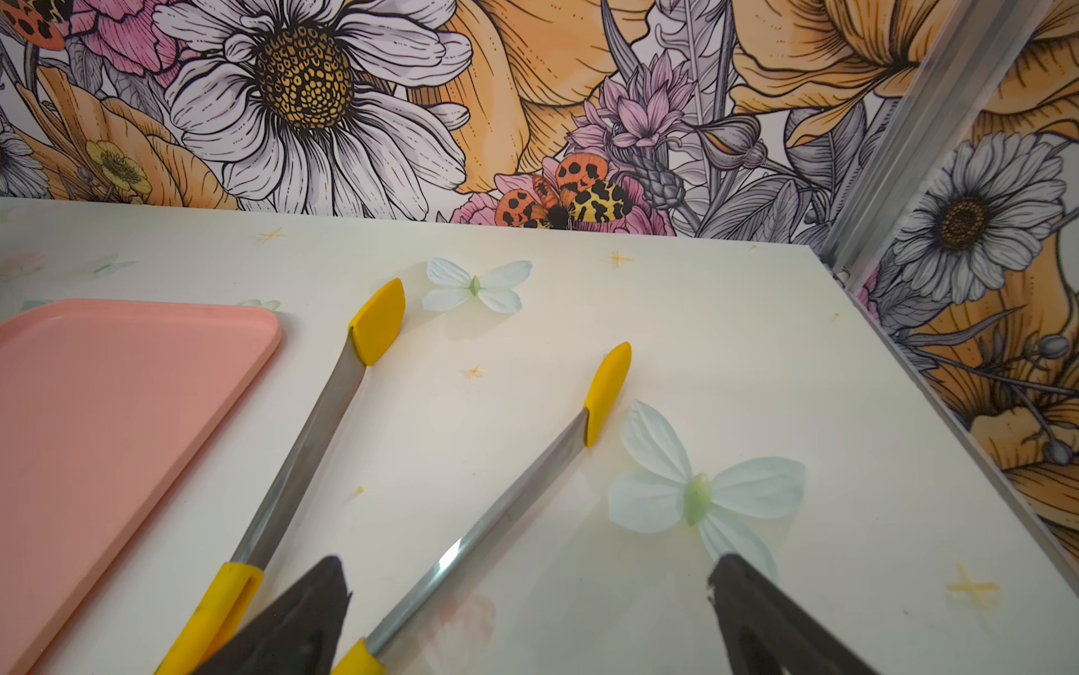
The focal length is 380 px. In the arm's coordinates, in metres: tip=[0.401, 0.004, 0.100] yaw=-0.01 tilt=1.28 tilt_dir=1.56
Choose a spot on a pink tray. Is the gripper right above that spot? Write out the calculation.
Pink tray: at (121, 378)
Spot straight below the gripper: (534, 653)
Gap right in the picture ~ -0.280 m
Gap up in the picture ~ 0.139 m
Picture right, in the arm's axes = (cos(yaw), sin(yaw)) = (cos(-0.01), sin(-0.01)) = (1.000, -0.010)
Picture up, in the arm's axes = (-sin(yaw), cos(yaw)) = (0.010, 1.000)
Move = gap right * picture right + gap up * picture up = -0.280 * (1.000, -0.010) + 0.139 * (0.010, 1.000) = (-0.279, 0.142) m
Goal = tip + move = (0.401, 0.004) + (-0.279, 0.142) = (0.122, 0.146) m
Length of the move = sqrt((-0.279)**2 + 0.142**2) = 0.313 m
Lined up (within 0.02 m)? 0.313 >= 0.02, so no
